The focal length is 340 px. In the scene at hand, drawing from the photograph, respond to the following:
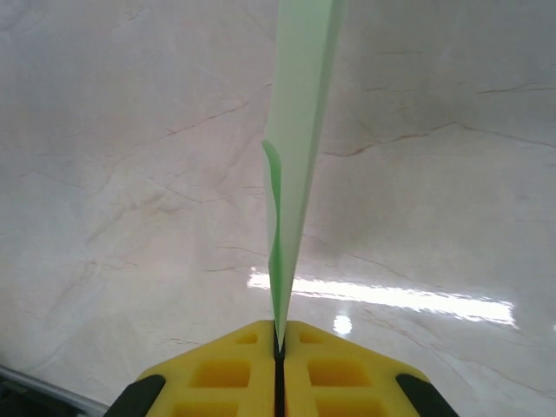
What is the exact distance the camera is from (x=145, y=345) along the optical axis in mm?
292

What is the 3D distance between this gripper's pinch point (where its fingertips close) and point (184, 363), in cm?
3.2

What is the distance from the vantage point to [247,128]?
20.8 cm

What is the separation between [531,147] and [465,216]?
4.1cm

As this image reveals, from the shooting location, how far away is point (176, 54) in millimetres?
218

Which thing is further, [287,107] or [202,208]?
[202,208]

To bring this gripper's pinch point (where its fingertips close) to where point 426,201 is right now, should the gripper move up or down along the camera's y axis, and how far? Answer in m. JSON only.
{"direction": "up", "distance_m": 0.039}

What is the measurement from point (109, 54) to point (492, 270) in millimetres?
276

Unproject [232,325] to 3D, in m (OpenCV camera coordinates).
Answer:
(-0.030, 0.083, 0.246)

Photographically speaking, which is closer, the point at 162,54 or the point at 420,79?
the point at 420,79

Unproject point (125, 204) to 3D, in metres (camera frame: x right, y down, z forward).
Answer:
(-0.116, -0.004, 0.266)

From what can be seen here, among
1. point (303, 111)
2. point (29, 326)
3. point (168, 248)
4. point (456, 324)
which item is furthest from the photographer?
point (29, 326)

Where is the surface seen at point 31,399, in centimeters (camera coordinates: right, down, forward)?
(-27.4, 21.5, 38.3)

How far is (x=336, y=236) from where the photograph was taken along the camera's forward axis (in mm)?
198

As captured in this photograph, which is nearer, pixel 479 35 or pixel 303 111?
pixel 479 35

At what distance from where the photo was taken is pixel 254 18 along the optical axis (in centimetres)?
19.2

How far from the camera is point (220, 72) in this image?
0.682 feet

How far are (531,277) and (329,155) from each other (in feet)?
0.376

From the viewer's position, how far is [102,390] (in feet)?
1.094

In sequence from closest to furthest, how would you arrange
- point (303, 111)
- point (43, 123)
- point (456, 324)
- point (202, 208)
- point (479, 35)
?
1. point (479, 35)
2. point (456, 324)
3. point (303, 111)
4. point (202, 208)
5. point (43, 123)

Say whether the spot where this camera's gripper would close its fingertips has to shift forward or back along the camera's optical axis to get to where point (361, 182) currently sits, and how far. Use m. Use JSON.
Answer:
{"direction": "forward", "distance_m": 0.093}

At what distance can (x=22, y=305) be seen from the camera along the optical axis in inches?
14.40

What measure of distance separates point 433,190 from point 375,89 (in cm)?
5.9

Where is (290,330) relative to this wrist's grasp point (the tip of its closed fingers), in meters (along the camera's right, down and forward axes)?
(0.003, -0.006, -0.011)

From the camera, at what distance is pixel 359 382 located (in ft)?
0.222

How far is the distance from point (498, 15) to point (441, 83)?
33 mm

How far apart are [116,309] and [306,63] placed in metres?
0.254
